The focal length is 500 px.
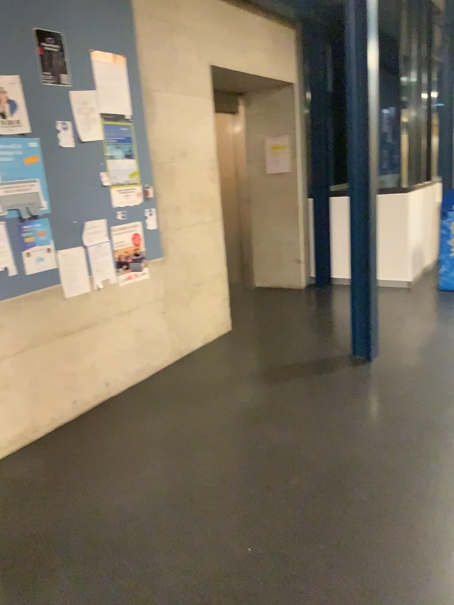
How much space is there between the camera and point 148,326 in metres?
3.72

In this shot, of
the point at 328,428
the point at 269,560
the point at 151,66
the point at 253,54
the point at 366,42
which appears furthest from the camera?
the point at 253,54

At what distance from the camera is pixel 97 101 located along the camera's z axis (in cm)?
317

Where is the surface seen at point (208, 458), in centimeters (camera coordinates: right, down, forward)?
(-9, 85, 263)

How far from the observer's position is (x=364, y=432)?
2.77m

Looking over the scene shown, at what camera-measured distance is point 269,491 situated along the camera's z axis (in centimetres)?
233

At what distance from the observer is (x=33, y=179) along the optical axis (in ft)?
9.22

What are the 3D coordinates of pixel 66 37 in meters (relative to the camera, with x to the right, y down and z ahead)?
(-0.93, -1.51, 2.95)

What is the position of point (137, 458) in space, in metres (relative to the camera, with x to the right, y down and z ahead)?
(-0.47, 0.86, 2.68)

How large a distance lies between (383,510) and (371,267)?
1.83 metres

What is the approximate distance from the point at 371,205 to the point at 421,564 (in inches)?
90.0

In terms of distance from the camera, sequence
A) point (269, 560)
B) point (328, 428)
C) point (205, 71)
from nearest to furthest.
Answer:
point (269, 560), point (328, 428), point (205, 71)

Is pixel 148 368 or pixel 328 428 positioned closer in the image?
pixel 328 428

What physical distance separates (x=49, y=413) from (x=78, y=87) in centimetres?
197

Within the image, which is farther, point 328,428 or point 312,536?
point 328,428

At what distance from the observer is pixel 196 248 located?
4172 mm

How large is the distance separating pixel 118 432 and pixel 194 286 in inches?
60.9

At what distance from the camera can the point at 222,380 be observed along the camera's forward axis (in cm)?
360

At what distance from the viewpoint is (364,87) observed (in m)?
3.33

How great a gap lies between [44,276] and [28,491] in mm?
1172

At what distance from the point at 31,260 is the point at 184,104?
5.96 feet

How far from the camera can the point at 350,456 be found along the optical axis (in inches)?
101
